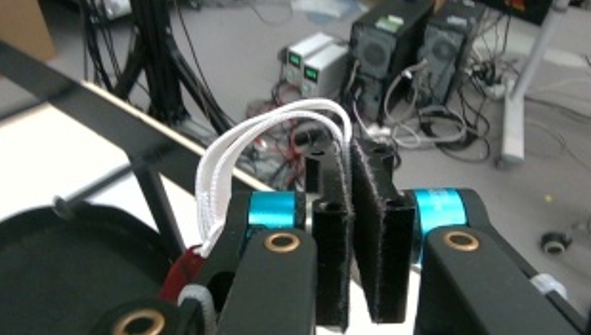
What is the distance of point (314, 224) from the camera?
0.259 feet

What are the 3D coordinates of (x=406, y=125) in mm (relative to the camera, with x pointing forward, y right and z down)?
(1543, 415, -157)

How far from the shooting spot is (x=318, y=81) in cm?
157.1

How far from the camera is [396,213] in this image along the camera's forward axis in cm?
7.8

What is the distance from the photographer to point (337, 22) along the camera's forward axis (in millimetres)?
2217

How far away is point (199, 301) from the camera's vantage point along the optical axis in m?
0.061

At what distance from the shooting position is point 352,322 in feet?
1.020

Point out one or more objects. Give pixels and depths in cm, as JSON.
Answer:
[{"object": "tray", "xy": [21, 305], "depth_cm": 30.8}]

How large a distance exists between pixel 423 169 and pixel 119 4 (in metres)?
1.445

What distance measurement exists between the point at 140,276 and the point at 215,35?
188.2 centimetres

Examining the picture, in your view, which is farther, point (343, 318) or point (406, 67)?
point (406, 67)

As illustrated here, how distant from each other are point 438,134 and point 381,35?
43.3 centimetres

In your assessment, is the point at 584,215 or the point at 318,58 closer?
the point at 584,215

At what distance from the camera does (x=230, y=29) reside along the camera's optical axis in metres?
2.092

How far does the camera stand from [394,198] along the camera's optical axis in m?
0.080

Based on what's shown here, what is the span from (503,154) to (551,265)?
0.395 meters

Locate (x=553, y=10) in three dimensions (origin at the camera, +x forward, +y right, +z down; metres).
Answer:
(1.323, 0.842, -0.512)

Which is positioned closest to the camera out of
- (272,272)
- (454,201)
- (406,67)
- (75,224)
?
(272,272)
